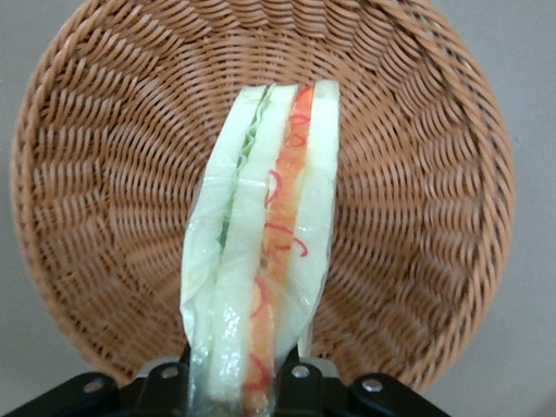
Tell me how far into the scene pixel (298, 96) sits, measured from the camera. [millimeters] 201
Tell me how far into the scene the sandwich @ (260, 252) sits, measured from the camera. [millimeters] 140
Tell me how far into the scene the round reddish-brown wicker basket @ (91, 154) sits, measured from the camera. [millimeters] 286
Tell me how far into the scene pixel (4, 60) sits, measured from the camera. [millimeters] 302
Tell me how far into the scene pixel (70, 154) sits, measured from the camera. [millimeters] 274
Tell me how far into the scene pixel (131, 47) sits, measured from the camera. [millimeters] 255
